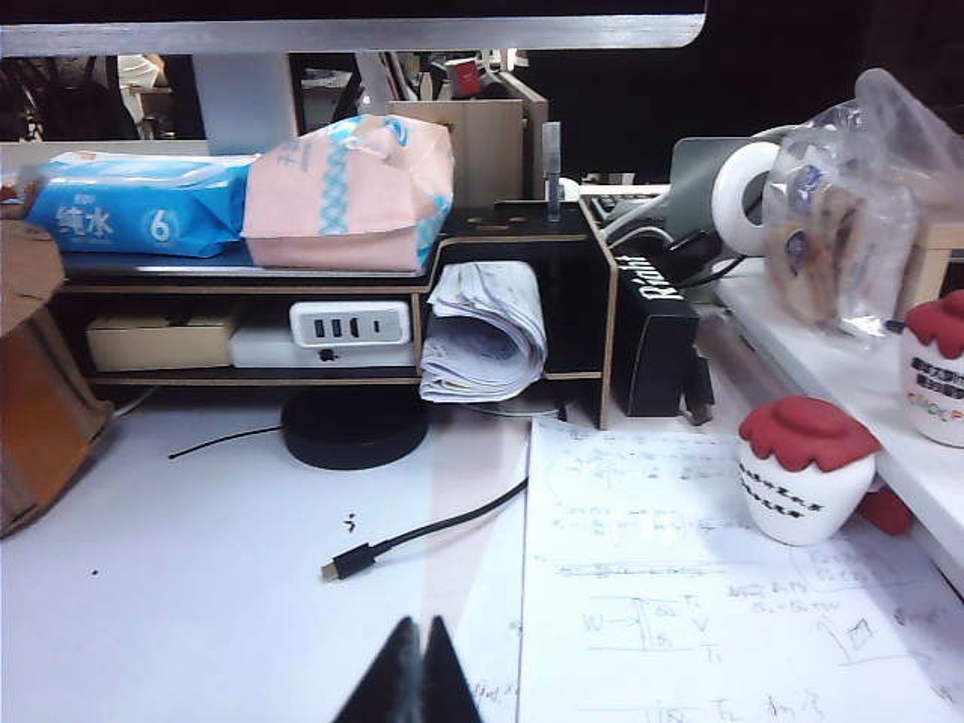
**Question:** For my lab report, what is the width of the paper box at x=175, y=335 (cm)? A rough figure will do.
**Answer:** 4 cm

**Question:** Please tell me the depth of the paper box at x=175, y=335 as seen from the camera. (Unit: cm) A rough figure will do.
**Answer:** 46 cm

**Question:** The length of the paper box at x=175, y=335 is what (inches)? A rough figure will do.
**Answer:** 4 in

